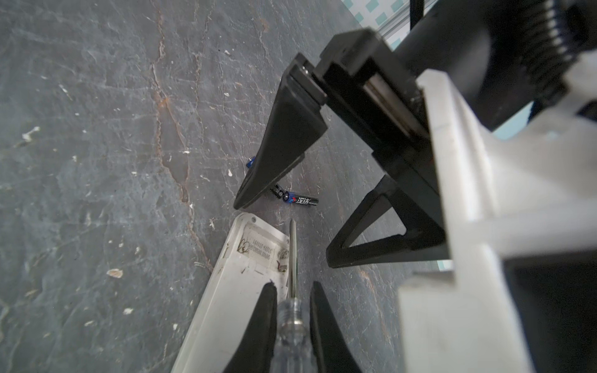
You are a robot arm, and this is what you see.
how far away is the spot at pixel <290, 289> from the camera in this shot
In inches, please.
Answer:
4 in
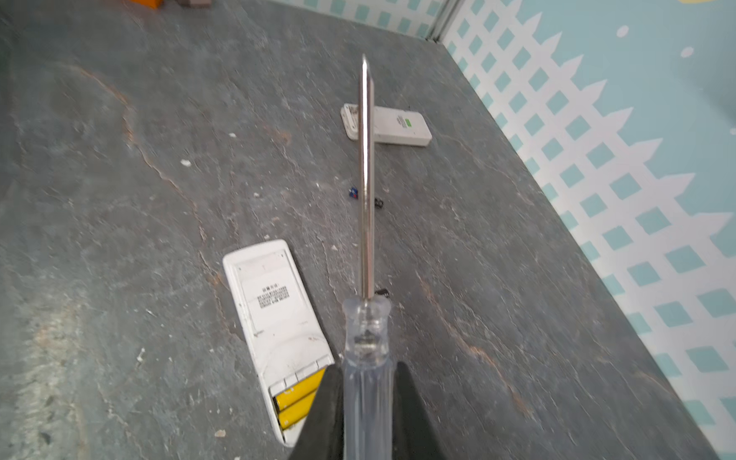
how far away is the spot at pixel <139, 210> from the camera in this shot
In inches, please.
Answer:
10 in
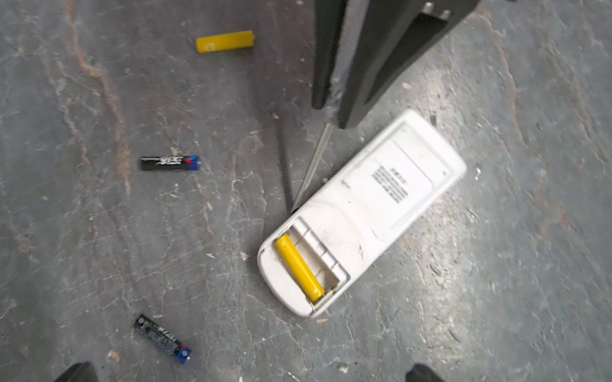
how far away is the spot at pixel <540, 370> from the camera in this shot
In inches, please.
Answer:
9 in
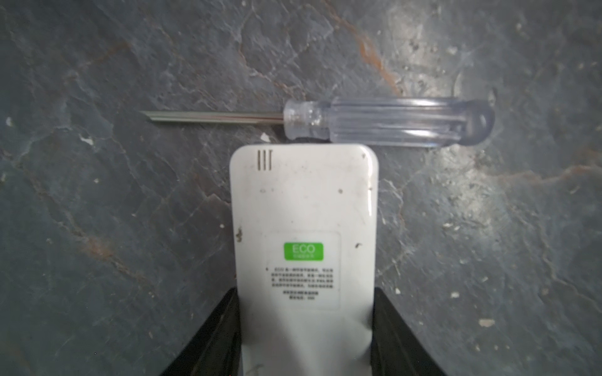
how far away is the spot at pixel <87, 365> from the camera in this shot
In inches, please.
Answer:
5 in
